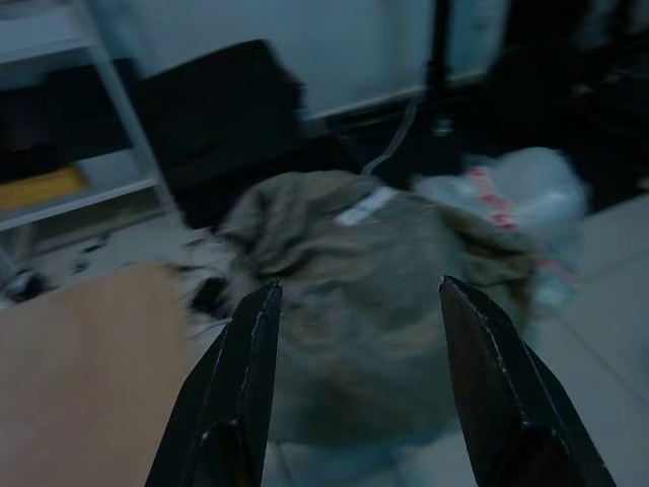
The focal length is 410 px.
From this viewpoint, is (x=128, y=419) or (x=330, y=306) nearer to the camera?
(x=128, y=419)

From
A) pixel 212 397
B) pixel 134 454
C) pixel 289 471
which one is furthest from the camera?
pixel 289 471

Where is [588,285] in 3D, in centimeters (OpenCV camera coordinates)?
(62.5, 10.3, 98.6)

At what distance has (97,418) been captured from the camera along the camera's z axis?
0.245 m

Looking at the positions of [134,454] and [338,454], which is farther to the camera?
[338,454]

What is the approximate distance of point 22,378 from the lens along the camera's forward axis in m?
0.269

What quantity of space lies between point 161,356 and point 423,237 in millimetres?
480

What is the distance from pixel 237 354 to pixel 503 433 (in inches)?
1.91

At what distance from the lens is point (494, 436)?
0.073m

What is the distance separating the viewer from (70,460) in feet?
0.752

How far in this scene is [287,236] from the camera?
663 mm

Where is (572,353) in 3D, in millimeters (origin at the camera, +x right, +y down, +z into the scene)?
(531, 242, 894)

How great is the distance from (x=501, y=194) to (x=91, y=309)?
35.43 inches

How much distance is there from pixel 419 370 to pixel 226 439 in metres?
0.605

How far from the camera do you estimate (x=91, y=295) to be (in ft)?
1.024

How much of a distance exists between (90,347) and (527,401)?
0.292 meters

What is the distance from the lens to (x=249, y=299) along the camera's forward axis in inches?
3.77

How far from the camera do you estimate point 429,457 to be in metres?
0.785

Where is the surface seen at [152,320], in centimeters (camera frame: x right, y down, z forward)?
(-12.4, 5.5, 29.0)

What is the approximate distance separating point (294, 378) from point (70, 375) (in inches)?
15.82

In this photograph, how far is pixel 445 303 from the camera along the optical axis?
10.7cm

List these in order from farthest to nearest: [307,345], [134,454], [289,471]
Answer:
[289,471] → [307,345] → [134,454]

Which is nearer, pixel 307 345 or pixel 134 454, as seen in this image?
pixel 134 454
